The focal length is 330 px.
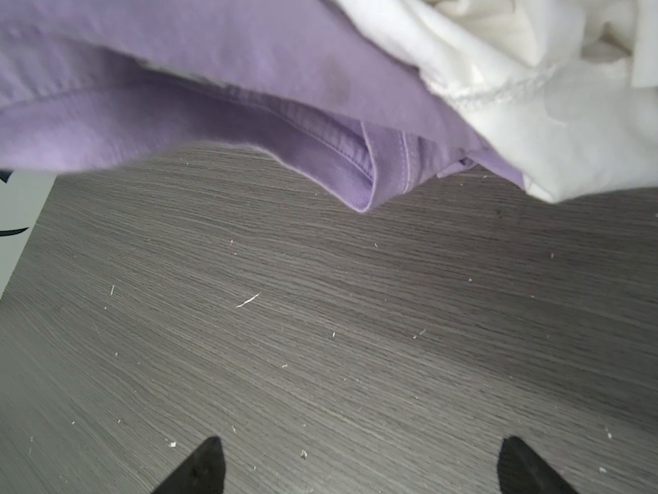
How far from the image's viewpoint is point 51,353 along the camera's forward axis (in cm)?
40.3

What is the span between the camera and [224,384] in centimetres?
25.7

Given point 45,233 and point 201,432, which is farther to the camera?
point 45,233

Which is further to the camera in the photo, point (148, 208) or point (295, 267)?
point (148, 208)

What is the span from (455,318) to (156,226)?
0.314 meters

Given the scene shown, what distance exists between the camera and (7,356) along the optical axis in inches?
18.01

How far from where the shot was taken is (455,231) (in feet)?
0.641

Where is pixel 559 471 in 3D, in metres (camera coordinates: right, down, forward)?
(0.106, 0.097, 0.136)

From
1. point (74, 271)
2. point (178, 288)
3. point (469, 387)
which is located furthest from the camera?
point (74, 271)

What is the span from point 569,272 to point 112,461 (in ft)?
1.221

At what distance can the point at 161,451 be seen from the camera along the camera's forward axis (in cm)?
27.1

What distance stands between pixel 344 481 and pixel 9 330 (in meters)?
0.510

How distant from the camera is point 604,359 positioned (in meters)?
0.139

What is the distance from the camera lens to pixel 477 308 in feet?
0.578

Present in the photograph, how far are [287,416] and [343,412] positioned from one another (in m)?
0.042

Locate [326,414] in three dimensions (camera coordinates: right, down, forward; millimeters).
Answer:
(-1, 99, 206)

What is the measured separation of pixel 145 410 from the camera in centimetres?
29.6

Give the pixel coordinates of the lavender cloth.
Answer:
(219, 67)
